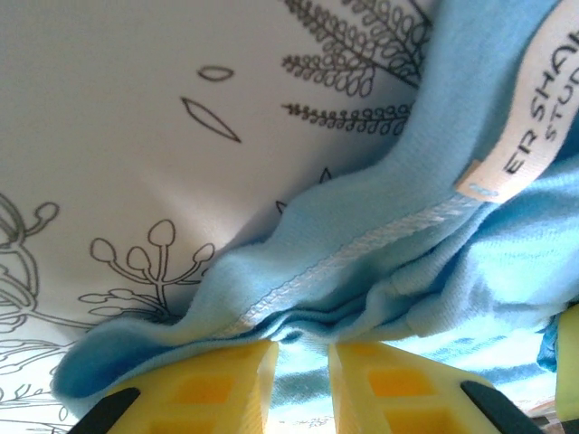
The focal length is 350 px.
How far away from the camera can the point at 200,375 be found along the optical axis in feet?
0.227

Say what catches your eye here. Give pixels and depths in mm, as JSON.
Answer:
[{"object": "light blue t-shirt", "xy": [470, 271], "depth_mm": 76}, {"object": "white label", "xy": [534, 117], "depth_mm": 49}]

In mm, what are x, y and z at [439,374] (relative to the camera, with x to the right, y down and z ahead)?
(28, 30, 67)

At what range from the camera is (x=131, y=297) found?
0.064 meters

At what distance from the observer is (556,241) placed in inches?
3.03

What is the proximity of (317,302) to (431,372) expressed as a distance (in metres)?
0.027

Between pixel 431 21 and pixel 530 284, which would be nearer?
pixel 431 21

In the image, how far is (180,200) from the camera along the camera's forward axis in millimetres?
51

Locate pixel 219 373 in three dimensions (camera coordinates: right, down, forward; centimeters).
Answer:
(-1.4, 3.1, 6.9)

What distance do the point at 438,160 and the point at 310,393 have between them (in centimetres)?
9.3

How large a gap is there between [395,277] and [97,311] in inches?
2.34

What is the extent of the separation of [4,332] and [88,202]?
0.115 ft

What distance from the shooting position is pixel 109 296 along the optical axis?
62mm

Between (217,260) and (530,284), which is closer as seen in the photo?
(217,260)

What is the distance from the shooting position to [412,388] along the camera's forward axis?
0.068 metres

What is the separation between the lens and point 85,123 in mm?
40

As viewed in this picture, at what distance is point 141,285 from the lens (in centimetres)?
6.3

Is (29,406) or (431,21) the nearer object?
(431,21)
